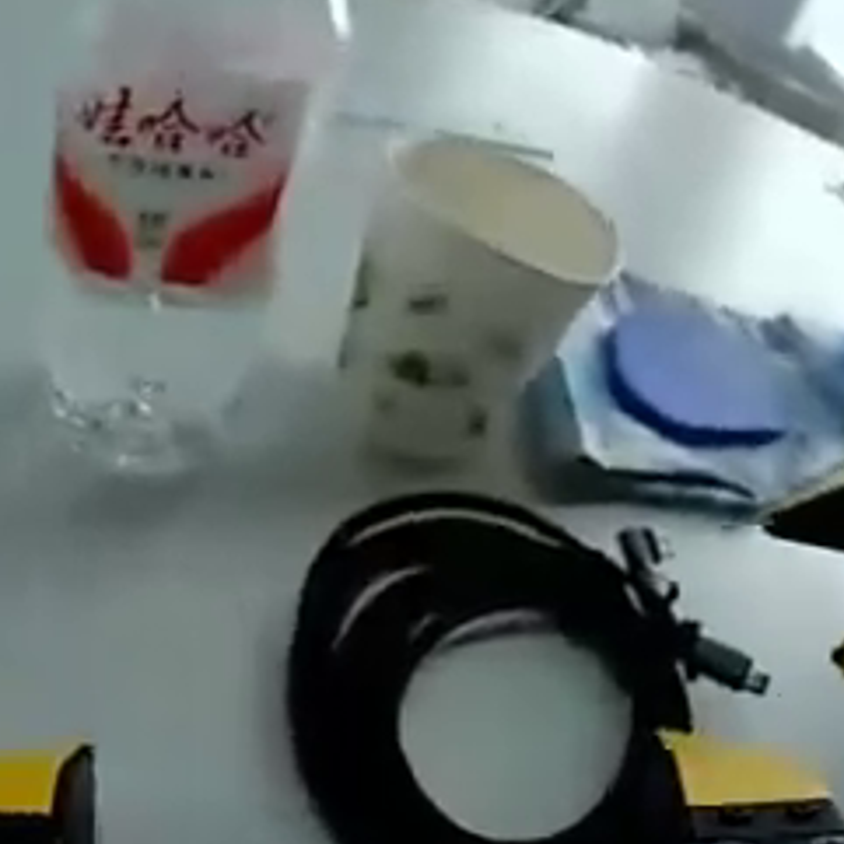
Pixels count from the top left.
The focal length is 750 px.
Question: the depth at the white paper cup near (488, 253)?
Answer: About 164 millimeters

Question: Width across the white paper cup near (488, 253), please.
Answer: About 55 millimeters

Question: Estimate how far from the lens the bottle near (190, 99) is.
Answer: About 119 millimeters

